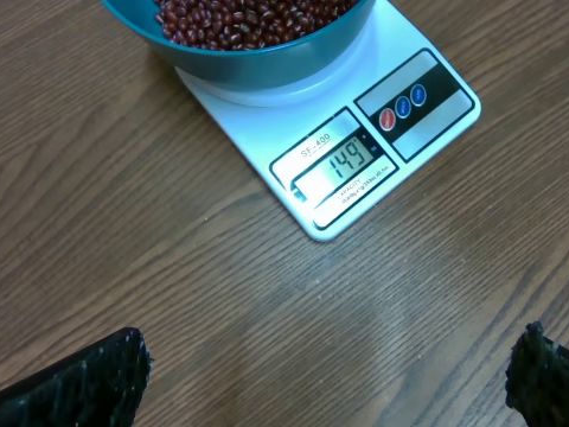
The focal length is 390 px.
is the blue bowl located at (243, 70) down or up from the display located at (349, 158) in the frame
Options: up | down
up
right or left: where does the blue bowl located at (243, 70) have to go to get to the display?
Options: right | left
right
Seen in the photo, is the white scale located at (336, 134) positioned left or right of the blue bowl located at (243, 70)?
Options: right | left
right
